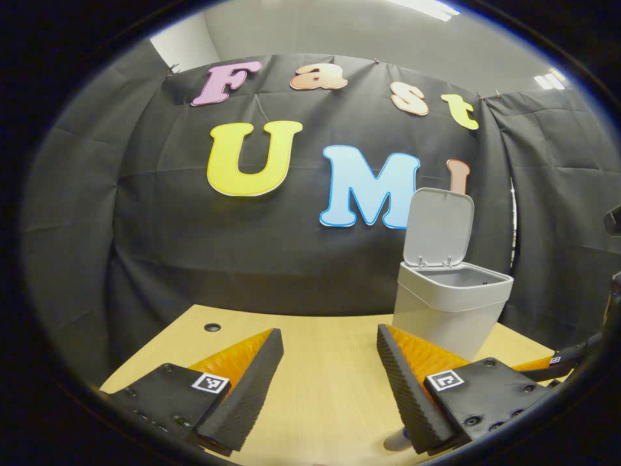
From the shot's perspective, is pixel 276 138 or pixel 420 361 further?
pixel 276 138

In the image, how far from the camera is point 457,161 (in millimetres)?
640

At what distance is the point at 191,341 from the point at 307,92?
103.5 cm

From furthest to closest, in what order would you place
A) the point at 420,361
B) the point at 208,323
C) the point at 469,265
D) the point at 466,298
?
the point at 208,323, the point at 469,265, the point at 466,298, the point at 420,361

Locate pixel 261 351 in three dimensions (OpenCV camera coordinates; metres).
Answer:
(-0.030, 0.078, 0.101)

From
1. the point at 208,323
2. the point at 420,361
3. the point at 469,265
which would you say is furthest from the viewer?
the point at 208,323

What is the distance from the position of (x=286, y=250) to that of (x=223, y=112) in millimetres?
642

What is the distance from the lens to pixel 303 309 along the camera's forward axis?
693 mm

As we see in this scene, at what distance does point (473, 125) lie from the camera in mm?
632

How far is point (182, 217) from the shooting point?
65.3cm

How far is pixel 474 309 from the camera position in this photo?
0.25 meters

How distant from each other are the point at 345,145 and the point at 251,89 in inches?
18.73

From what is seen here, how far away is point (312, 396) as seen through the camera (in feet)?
1.02

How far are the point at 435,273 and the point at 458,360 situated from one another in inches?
17.49

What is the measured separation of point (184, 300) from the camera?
0.69 m

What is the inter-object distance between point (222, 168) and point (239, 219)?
212 millimetres

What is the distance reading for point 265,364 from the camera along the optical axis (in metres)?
0.10

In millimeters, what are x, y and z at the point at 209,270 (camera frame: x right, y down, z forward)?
(-368, 148, 674)

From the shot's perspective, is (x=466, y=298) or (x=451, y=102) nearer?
(x=466, y=298)

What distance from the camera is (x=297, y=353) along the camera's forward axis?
1.596 feet

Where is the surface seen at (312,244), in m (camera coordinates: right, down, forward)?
(0.005, 0.044, 0.671)

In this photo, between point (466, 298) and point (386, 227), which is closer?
point (466, 298)

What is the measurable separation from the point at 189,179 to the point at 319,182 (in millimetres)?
471
